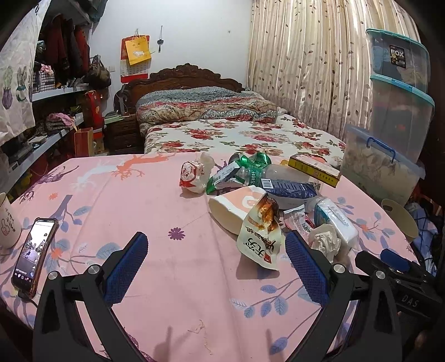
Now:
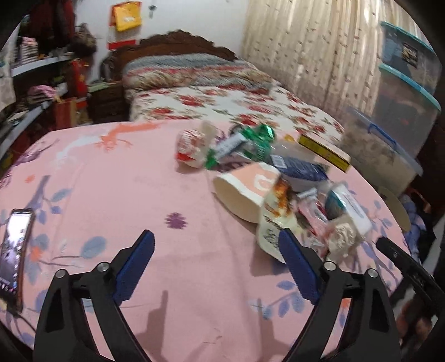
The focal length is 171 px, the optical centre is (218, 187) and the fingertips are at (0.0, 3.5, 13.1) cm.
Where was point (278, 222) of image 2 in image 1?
[261, 233]
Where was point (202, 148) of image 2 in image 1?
[201, 176]
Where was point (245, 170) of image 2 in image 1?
[236, 192]
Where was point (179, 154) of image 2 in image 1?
[182, 181]
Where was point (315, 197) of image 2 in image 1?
[303, 212]
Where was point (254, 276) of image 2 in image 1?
[239, 279]
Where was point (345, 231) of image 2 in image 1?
[324, 238]
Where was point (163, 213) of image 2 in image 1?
[166, 227]
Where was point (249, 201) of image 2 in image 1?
[236, 217]
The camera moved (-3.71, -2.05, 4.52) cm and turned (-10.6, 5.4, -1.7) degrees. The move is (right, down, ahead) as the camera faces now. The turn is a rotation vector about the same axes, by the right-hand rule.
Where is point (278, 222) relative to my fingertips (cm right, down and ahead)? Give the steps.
Same point in image 1: (261, 233)
Lens distortion: small
Without the rotation = (261, 233) rotated by (10.6, -5.4, 1.7) degrees = (242, 201)
Shift in x = 242 - 278 = -36 px
Pixels from centre = 242 - 218 = 24 px
Depth = (focal length × move right - pixels from centre × move ahead) / shift = (171 × (-3.71) - 24 × 4.52) / (-36) = (-634.41 - 108.48) / (-36) = -742.89 / (-36) = 20.6 cm
Right of the camera ≈ 7.6 cm
Down from the camera ≈ 4.4 cm
Offset = (right, down, depth) - fingertips = (7.6, 4.4, 20.6) - (0.0, 3.5, 13.1) = (7.6, 0.9, 7.5) cm
Is that point where the fingertips would close? no
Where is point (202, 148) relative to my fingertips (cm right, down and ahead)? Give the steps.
Same point in image 1: (201, 176)
Lens distortion: small
Without the rotation = (201, 176) rotated by (10.6, -5.4, 1.7) degrees = (185, 142)
Shift in x = 185 - 202 = -17 px
Pixels from centre = 185 - 218 = -33 px
Depth = (focal length × move right - pixels from centre × move ahead) / shift = (171 × (-3.71) - (-33) × 4.52) / (-17) = (-634.41 - (-149.16)) / (-17) = -485.25 / (-17) = 28.5 cm
Right of the camera = (x - centre x) × depth / focal length = (202 - 218) × 28.5 / 171 = -2.7 cm
Down from the camera = (y - centre y) × depth / focal length = (148 - 187) × 28.5 / 171 = -6.5 cm
Offset = (right, down, depth) - fingertips = (-2.7, -6.5, 28.5) - (0.0, 3.5, 13.1) = (-2.7, -10.0, 15.4) cm
Is that point where the fingertips would close? no
